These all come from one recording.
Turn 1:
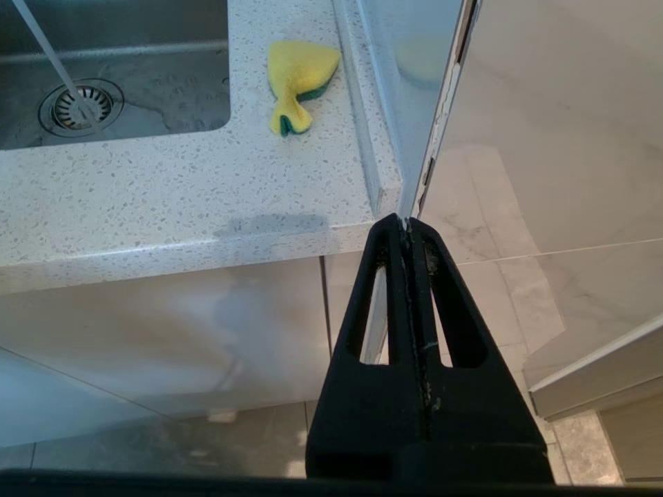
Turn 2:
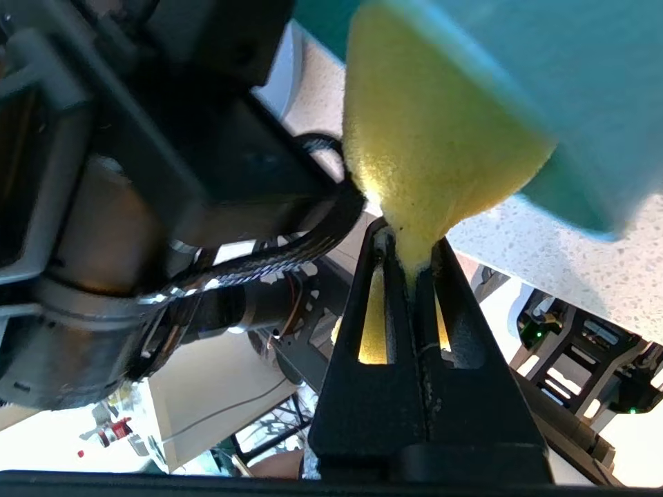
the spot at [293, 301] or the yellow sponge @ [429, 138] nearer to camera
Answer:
yellow sponge @ [429, 138]
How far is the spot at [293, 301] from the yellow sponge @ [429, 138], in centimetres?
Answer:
49.8
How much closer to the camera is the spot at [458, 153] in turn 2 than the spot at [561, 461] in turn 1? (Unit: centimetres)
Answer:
91.3
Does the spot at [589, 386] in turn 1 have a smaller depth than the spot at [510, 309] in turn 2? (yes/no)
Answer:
yes
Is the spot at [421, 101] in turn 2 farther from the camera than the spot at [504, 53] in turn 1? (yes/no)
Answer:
no
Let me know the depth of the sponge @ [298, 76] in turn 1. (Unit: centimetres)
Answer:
35.9
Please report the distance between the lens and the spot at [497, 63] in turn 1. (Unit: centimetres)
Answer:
17.5
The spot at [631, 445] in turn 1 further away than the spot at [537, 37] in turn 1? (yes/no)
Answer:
yes
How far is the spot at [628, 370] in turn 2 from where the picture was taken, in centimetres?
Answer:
103.8
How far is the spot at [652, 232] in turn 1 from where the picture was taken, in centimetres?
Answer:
35.5
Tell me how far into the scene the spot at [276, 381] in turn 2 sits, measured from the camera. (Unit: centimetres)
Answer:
207.1
